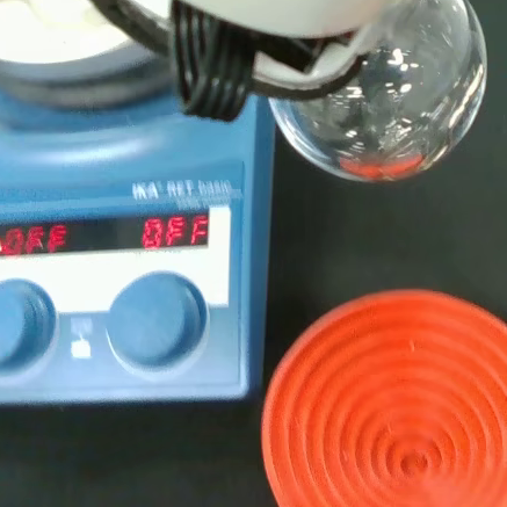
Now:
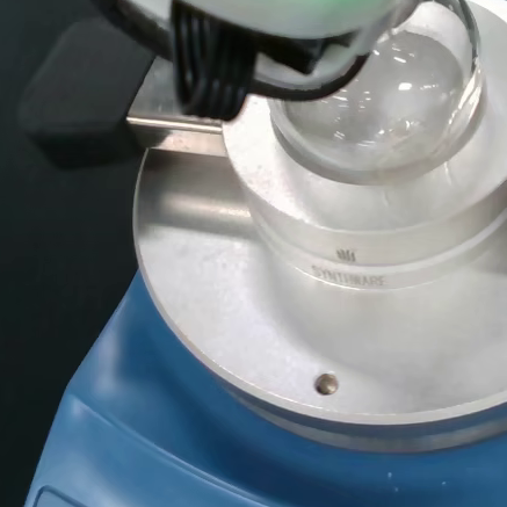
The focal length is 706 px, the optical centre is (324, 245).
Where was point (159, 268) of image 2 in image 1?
out of view
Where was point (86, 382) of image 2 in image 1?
out of view
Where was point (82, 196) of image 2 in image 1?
out of view
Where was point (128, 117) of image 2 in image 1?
out of view
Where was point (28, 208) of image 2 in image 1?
out of view
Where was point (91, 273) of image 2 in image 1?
out of view
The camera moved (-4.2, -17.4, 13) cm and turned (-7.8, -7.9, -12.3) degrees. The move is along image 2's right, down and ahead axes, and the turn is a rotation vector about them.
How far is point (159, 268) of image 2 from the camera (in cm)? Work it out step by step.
Same point in image 1: out of view, so can't triangulate
Depth ≈ 19.0 cm
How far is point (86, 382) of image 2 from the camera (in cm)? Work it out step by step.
Same point in image 1: out of view, so can't triangulate
Depth ≈ 21.2 cm
